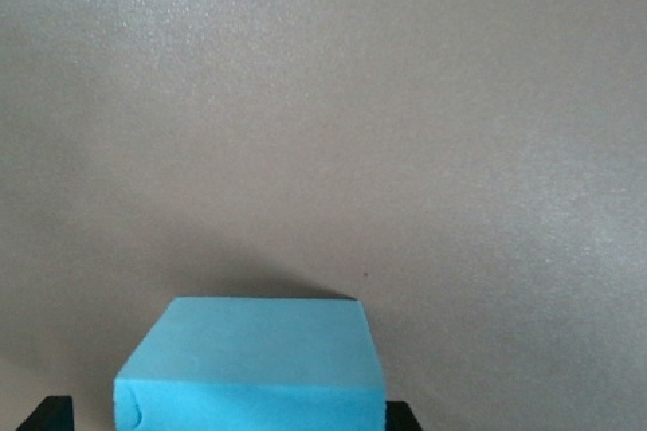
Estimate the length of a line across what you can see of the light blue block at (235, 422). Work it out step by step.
Physical size ≈ 6.1 cm
Edges: (116, 422), (383, 422)
Size in pixels = 383 - 116 = 267 px
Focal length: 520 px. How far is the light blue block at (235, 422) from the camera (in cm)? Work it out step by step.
Distance = focal length * physical size / size in pixels = 520 * 6.1 / 267 = 11.9 cm
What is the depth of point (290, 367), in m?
0.124
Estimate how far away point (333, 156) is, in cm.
16.4
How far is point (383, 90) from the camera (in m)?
0.159
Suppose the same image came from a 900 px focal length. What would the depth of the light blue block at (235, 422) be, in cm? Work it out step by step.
Distance = focal length * physical size / size in pixels = 900 * 6.1 / 267 = 20.6 cm
